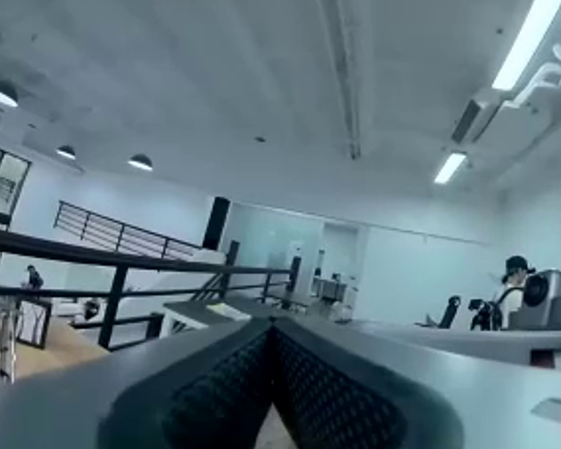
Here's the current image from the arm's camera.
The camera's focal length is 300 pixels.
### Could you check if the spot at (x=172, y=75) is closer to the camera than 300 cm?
no

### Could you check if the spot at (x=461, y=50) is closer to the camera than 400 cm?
yes

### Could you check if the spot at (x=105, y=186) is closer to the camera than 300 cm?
no

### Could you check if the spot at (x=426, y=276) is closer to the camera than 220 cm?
no

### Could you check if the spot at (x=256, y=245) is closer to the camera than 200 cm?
no

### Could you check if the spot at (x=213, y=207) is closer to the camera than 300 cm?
no

